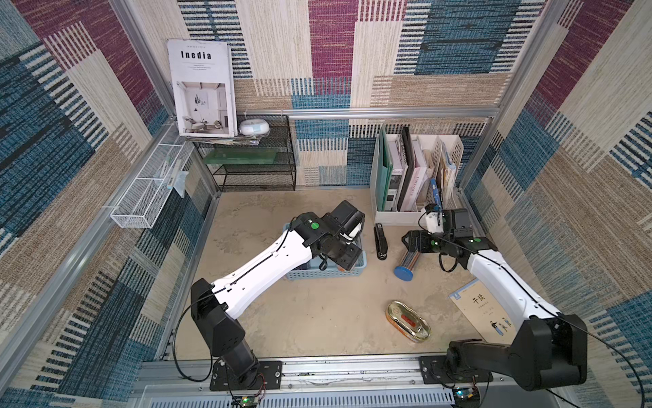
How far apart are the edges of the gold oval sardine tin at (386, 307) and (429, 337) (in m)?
0.149
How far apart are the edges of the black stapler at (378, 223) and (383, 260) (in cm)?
15.1
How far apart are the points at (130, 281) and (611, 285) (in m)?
1.247
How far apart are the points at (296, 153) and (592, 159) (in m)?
0.941
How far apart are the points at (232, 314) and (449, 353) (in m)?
0.586
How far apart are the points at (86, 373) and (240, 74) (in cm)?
90.9
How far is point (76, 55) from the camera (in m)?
0.586
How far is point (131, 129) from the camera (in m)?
0.748
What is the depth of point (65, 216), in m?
0.553
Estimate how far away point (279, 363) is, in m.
0.765
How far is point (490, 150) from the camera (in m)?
1.053
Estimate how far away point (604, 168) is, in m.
0.617
